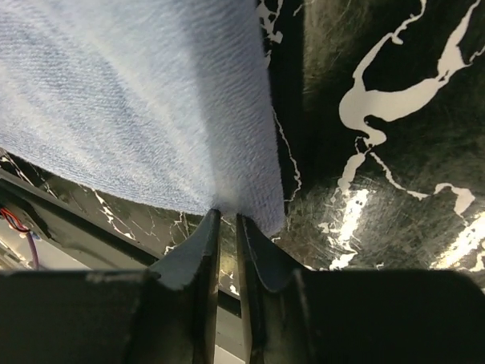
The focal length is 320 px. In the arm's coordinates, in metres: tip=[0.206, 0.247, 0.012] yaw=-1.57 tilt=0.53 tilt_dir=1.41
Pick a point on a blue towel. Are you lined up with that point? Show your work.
Blue towel: pixel (126, 85)
Going straight down, the gripper lands at: (227, 215)
Error right in the image ≈ -0.042 m
Error up in the image ≈ 0.059 m
Image right, in the arm's axes = (cos(yaw), sin(yaw)) = (cos(-1.57), sin(-1.57)) = (0.001, -1.000)
Image up, in the arm's axes = (-sin(yaw), cos(yaw)) = (1.000, 0.001)
Move = error right × image right + error up × image up = -0.042 × (0.001, -1.000) + 0.059 × (1.000, 0.001) = (0.059, 0.042) m
Goal = tip + move = (0.206, 0.247) + (0.059, 0.042) = (0.265, 0.289) m
Length of the move = √(0.059² + 0.042²) = 0.072 m
Lined up (within 0.02 m)? 0.072 ≥ 0.02, so no
